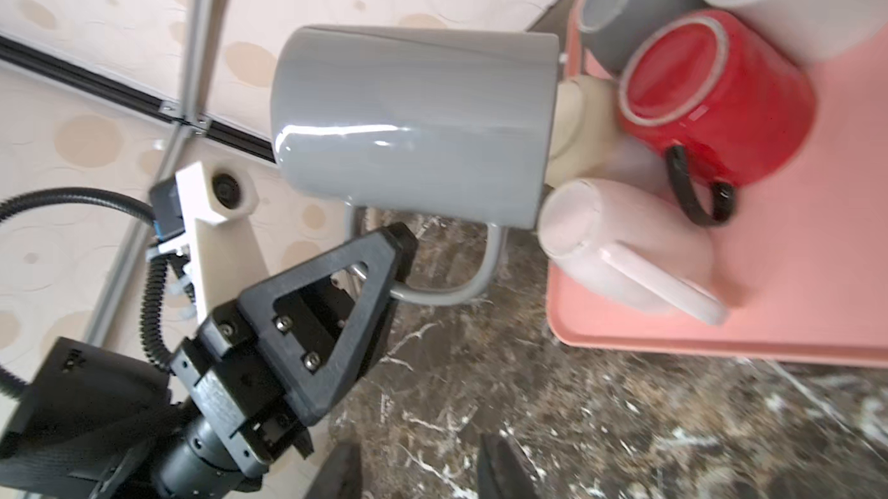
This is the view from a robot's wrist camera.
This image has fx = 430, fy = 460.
Question: Which of the gripper's sides, left or right, faces away from the red mug from the wrist camera's view?
[a] right
[b] left
Answer: [b]

Question: Which side of the photo is the red mug not on, left or right?
[a] left
[b] right
Answer: [a]

Question: Pulling the pink tray at [869, 256] to centre it in the picture: is the leading edge its right or left side?
[a] right
[b] left
Answer: [b]

Question: When adding a border on one side to centre the pink tray at [869, 256], which side gets the border, left or right?
[a] right
[b] left
Answer: [a]

